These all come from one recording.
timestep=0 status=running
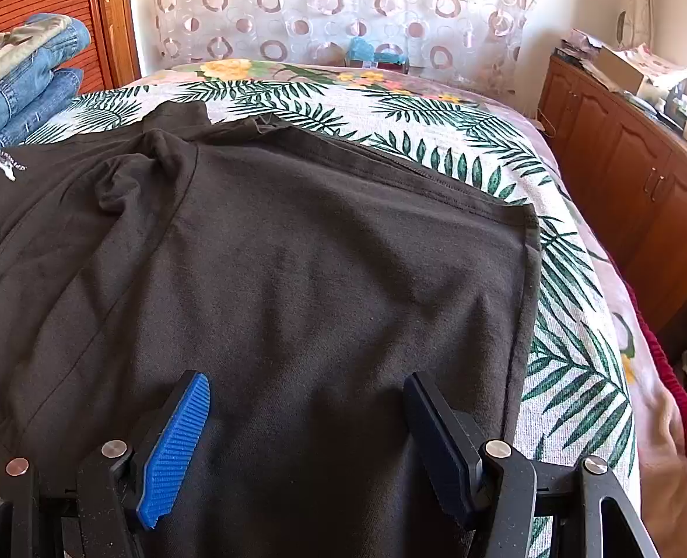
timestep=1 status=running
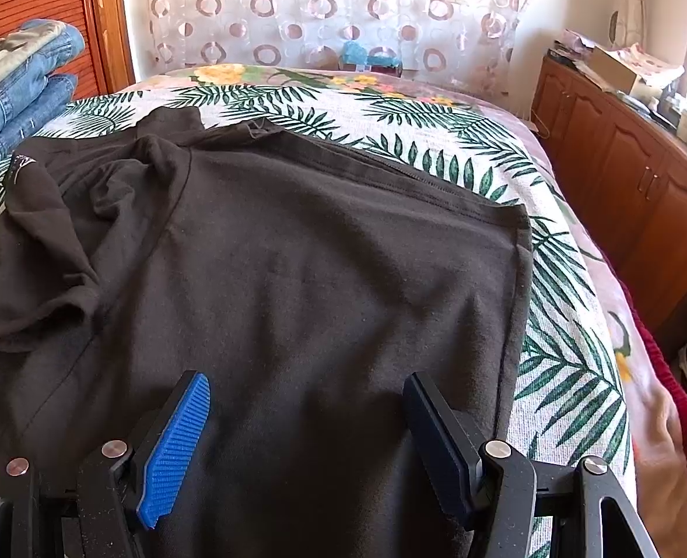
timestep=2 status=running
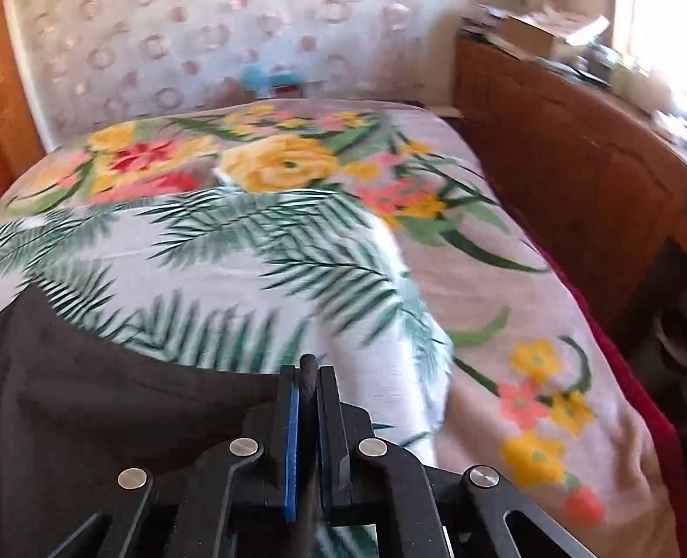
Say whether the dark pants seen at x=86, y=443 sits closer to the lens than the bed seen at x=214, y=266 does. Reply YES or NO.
YES
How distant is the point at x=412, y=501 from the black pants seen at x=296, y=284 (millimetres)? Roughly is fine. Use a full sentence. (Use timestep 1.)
The vector from the black pants seen at x=296, y=284 to the point at x=412, y=501 has a length of 97 millimeters.
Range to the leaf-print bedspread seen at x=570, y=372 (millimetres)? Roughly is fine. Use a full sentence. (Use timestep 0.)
The distance from the camera to the leaf-print bedspread seen at x=570, y=372 is 133 millimeters.
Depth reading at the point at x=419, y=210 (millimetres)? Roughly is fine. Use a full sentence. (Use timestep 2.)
The camera sees the point at x=419, y=210 at a depth of 707 millimeters.
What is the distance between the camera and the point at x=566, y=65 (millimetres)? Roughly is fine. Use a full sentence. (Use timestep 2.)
The camera is separated from the point at x=566, y=65 by 1008 millimeters.
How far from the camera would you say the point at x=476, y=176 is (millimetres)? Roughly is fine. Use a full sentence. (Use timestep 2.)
Seen from the camera, the point at x=476, y=176 lies at a depth of 850 millimeters.
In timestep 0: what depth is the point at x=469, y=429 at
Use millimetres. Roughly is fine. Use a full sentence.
The camera sees the point at x=469, y=429 at a depth of 85 millimeters.
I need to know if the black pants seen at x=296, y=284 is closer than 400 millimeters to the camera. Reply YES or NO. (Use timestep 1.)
YES
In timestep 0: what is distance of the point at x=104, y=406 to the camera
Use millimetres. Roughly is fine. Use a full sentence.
The point at x=104, y=406 lies at roughly 100 millimeters from the camera.
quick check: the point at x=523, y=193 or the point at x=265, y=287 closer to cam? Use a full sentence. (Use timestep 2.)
Checking the point at x=523, y=193 against the point at x=265, y=287, the one with less depth is the point at x=265, y=287.
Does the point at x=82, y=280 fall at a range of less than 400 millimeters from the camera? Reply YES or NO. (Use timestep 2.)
YES
